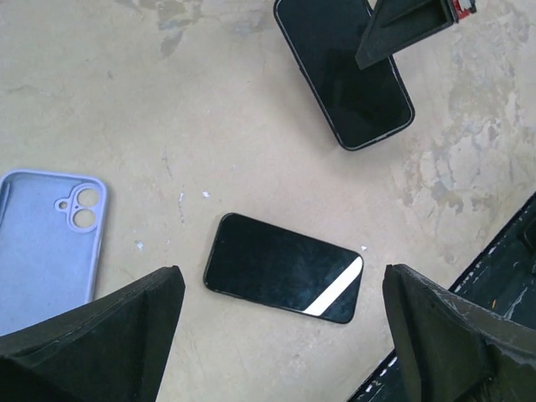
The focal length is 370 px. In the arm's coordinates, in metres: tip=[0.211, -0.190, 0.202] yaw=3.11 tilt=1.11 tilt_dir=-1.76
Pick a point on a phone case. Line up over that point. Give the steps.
Phone case: pixel (40, 243)
Where the gripper would land: (226, 291)
Offset right in the image ≈ -0.143 m
Offset up in the image ≈ 0.032 m
Image right, in the arm's axes = (cos(yaw), sin(yaw)) = (cos(3.11), sin(3.11)) = (-1.000, 0.032)
Image up, in the arm's axes = (-sin(yaw), cos(yaw)) = (-0.032, -1.000)
Move = offset right * image right + offset up * image up = -0.143 * (-1.000, 0.032) + 0.032 * (-0.032, -1.000) = (0.142, -0.037) m
Target = tip + move = (0.211, -0.190) + (0.142, -0.037) = (0.353, -0.227) m
Distance to move = sqrt(0.142^2 + (-0.037)^2) = 0.147 m
Lined up before the move (within 0.02 m)? 0.147 >= 0.02, so no
